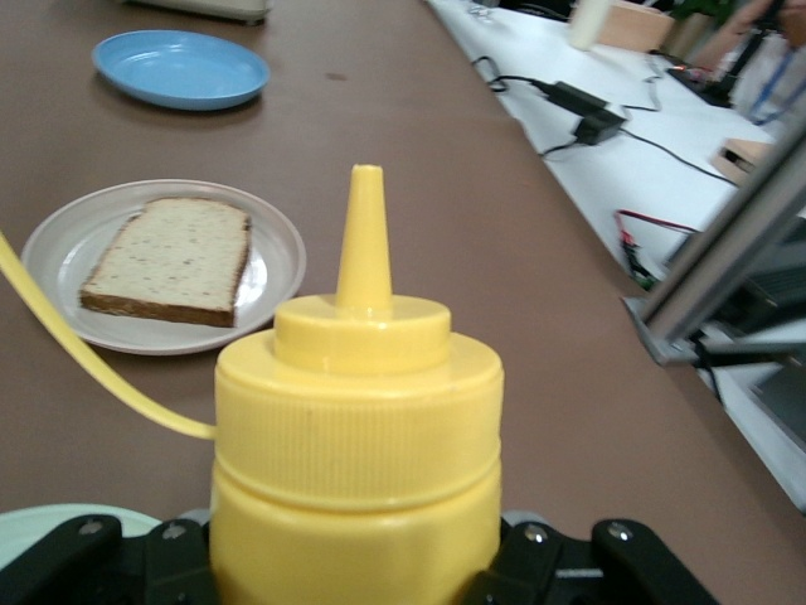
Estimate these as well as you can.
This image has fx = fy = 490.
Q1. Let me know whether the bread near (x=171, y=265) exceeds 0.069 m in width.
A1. yes

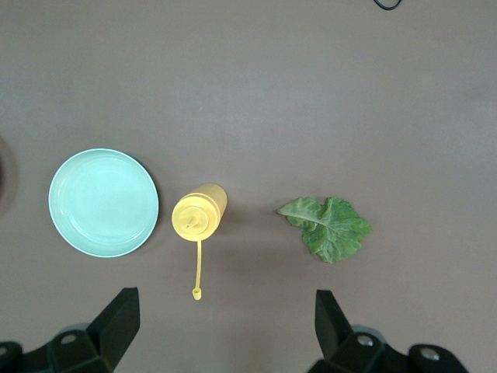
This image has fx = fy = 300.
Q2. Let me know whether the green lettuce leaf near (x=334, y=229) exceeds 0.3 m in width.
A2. no

